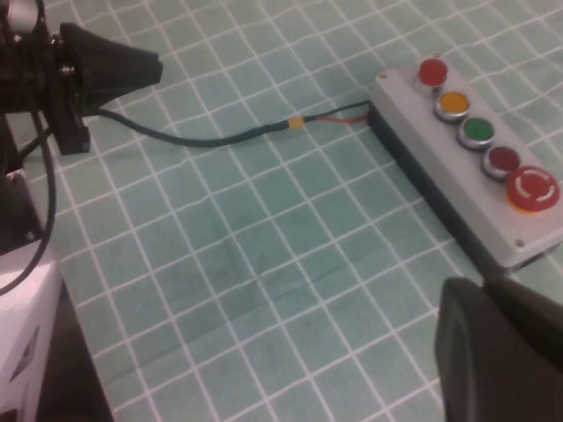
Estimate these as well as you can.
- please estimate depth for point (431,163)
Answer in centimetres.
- Looks like 46.5 centimetres.
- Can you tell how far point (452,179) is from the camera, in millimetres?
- Looks like 447 millimetres.
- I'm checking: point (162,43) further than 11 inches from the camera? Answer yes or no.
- Yes.
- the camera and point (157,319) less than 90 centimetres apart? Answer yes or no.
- Yes.
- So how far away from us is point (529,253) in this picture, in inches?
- Close to 16.6 inches.
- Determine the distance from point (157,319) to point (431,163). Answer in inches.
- It comes to 10.7 inches.
